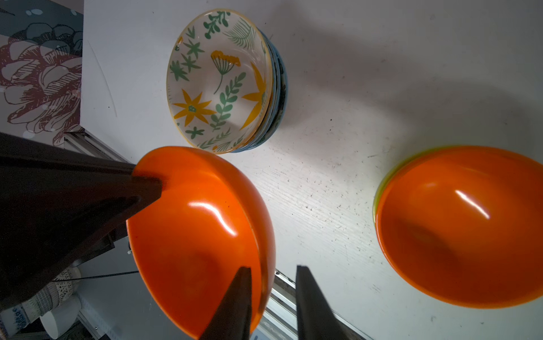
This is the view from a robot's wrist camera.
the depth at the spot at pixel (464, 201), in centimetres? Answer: approx. 18.1 cm
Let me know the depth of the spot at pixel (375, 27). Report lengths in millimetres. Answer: approx. 197 mm
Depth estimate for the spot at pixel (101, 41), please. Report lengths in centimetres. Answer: approx. 36.6 cm
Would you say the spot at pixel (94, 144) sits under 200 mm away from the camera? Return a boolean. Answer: false
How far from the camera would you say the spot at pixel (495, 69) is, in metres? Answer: approx. 0.169 m
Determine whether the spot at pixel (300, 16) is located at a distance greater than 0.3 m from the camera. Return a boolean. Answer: false
